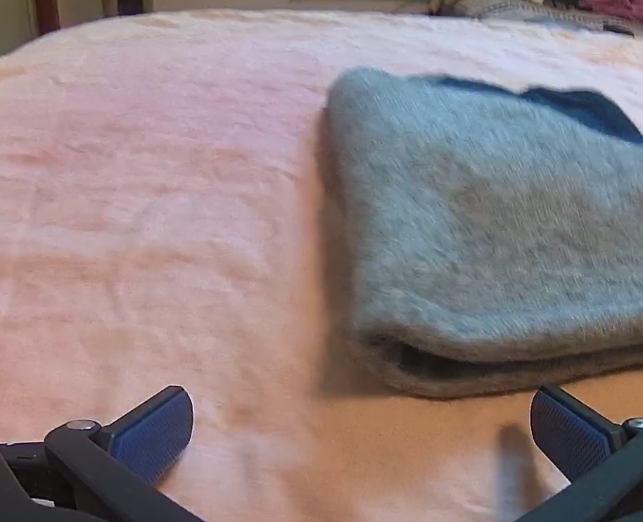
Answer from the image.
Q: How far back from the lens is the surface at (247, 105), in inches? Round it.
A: approx. 15 inches
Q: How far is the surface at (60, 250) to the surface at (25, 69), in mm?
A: approx. 407 millimeters
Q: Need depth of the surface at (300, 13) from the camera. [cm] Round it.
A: approx. 70 centimeters
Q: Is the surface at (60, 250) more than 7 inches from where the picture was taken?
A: yep
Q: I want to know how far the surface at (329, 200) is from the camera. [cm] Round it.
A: approx. 26 centimeters
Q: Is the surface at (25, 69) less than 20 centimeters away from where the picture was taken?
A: nope
